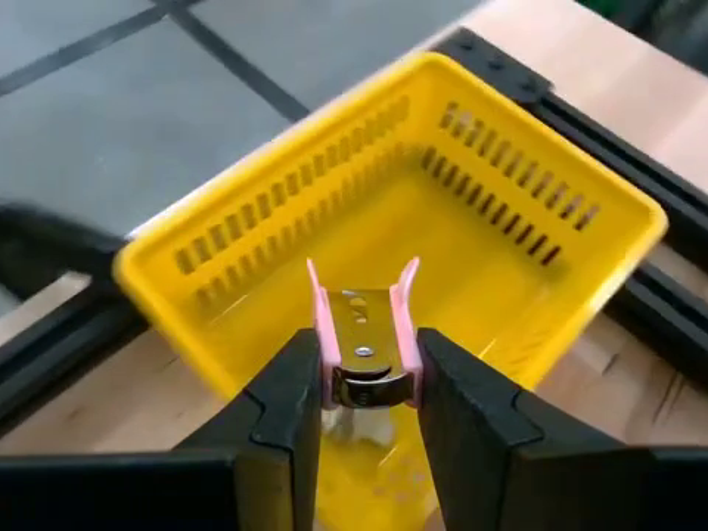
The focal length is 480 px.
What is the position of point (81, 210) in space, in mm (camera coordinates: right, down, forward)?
(-689, -140, 1168)

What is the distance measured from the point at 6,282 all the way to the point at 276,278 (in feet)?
0.373

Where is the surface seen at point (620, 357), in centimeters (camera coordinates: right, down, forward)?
(11.7, 4.1, 21.6)

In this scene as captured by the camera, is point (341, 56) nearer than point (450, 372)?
No

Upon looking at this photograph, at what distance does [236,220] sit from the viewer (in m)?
0.174

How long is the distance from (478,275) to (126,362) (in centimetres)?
15.5

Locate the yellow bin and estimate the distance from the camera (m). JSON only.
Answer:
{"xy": [466, 192], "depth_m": 0.229}

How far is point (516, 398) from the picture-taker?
73 mm

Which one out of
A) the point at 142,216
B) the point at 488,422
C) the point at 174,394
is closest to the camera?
the point at 488,422

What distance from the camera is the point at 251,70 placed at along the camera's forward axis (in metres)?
1.472

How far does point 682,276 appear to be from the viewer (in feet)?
0.776

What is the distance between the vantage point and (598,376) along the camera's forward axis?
0.211 meters

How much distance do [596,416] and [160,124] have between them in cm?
138.1

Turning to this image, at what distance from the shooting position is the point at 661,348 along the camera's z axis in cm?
21.7

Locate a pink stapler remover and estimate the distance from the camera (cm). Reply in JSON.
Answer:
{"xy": [362, 338], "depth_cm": 10.3}

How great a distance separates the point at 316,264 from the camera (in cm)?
21.5

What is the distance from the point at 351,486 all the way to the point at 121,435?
0.287ft

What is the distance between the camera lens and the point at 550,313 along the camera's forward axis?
7.24 inches

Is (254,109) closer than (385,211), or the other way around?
(385,211)
